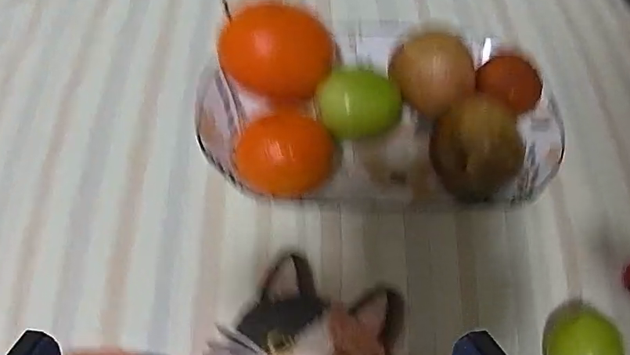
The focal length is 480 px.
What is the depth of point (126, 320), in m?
0.31
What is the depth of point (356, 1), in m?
0.42
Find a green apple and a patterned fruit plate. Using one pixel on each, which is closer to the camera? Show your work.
Green apple: pixel (361, 102), depth ≈ 30.3 cm
Patterned fruit plate: pixel (387, 169), depth ≈ 33.4 cm
Comparison: 30.3 < 33.4
Closer to the camera: green apple
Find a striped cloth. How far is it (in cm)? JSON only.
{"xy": [48, 190], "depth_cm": 36.5}
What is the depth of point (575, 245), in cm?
30.0
